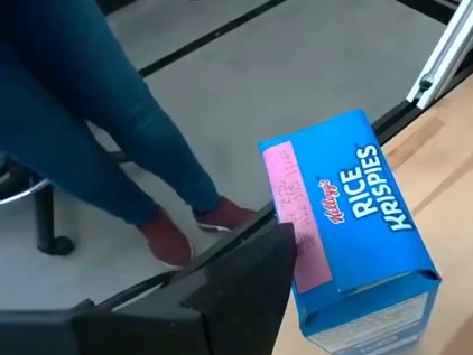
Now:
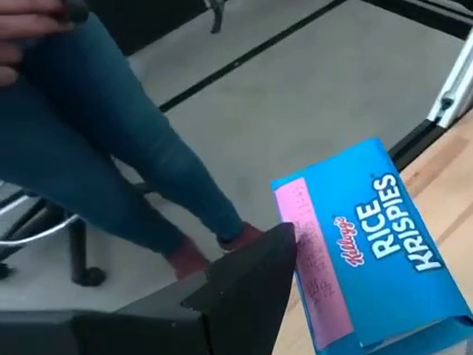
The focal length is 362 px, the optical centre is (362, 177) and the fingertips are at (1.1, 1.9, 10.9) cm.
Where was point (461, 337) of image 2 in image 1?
[423, 290]
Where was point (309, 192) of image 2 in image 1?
[296, 154]
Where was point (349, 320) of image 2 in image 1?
[328, 270]
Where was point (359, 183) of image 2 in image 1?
[343, 150]
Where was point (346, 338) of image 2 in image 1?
[326, 285]
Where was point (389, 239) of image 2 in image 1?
[368, 202]
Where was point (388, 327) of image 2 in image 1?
[361, 278]
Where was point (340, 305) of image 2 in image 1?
[321, 256]
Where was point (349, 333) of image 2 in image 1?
[328, 280]
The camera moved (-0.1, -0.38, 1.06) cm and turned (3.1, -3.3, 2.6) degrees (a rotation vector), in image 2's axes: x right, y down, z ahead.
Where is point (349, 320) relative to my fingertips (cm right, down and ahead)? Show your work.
Same point in image 1: (328, 270)
Lens distortion: small
Corrected for the turn = (328, 270) rotated by (-3.1, 3.3, -2.6) degrees = (353, 292)
Parallax in y = 292 - 320 = -28 px
Pixels from centre = 292 - 177 = 115 px
Depth = (focal length * move down - pixels from centre * move ahead) / parallax = (362 * (-0.38) - 115 * 1.06) / (-28) = (-137.56 - 121.9) / (-28) = -259.46 / (-28) = 9.3 cm
Right of the camera = (x - centre x) * depth / focal length = (349 - 362) * 9.3 / 362 = -0.3 cm
Down from the camera = (y - centre y) * depth / focal length = (320 - 177) * 9.3 / 362 = 3.7 cm
Offset = (right, down, depth) - fingertips = (-0.3, 3.7, 9.3) - (1.1, 1.9, 10.9) = (-1.4, 1.8, -1.6) cm
Is that point where the fingertips would close? maybe
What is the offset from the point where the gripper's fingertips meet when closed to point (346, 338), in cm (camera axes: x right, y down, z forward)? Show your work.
Same point in image 1: (326, 285)
Lens distortion: small
Corrected for the turn = (326, 285) rotated by (-3.1, 3.3, -2.6) degrees = (352, 307)
Parallax in y = 307 - 338 = -31 px
Pixels from centre = 307 - 177 = 130 px
Depth = (focal length * move down - pixels from centre * move ahead) / parallax = (362 * (-0.38) - 130 * 1.06) / (-31) = (-137.56 - 137.8) / (-31) = -275.36 / (-31) = 8.9 cm
Right of the camera = (x - centre x) * depth / focal length = (346 - 362) * 8.9 / 362 = -0.4 cm
Down from the camera = (y - centre y) * depth / focal length = (338 - 177) * 8.9 / 362 = 4.0 cm
Offset = (right, down, depth) - fingertips = (-0.4, 4.0, 8.9) - (1.1, 1.9, 10.9) = (-1.5, 2.1, -2.0) cm
Is that point where the fingertips would close? maybe
